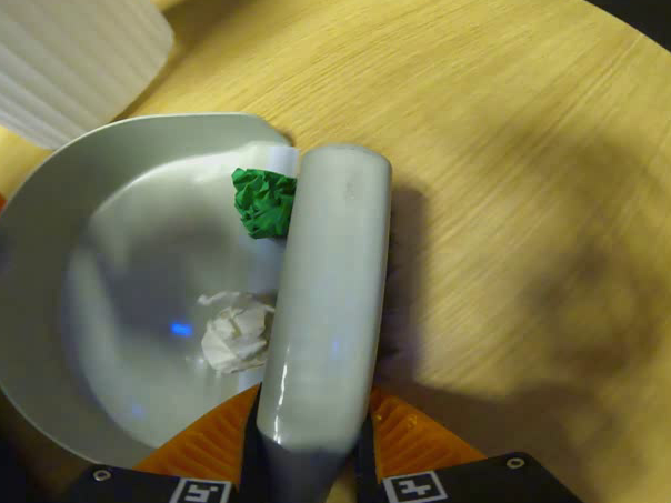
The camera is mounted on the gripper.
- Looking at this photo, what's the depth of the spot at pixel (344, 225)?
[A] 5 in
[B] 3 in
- A
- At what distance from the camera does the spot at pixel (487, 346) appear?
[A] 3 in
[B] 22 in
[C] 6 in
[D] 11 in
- C
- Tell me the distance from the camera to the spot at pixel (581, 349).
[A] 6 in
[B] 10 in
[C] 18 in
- A
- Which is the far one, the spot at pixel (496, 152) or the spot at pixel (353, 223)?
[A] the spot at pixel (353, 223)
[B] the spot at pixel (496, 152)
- B
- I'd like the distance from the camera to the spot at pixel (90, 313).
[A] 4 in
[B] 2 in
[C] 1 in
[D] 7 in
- D
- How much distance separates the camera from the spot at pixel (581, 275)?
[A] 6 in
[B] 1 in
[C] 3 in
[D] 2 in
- A
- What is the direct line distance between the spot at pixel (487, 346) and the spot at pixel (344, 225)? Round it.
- 4 in.
